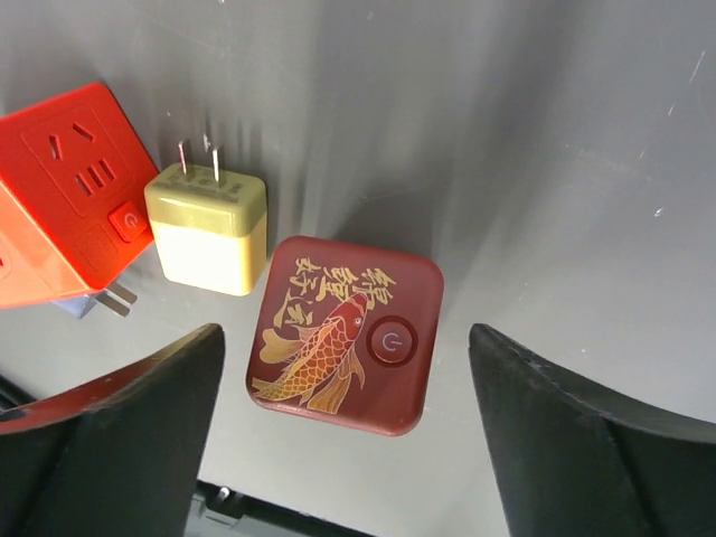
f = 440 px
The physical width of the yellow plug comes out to 4cm.
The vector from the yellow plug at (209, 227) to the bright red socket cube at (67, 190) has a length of 5cm.
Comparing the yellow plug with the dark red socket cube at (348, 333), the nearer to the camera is the dark red socket cube.
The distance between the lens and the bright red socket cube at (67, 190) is 14cm.
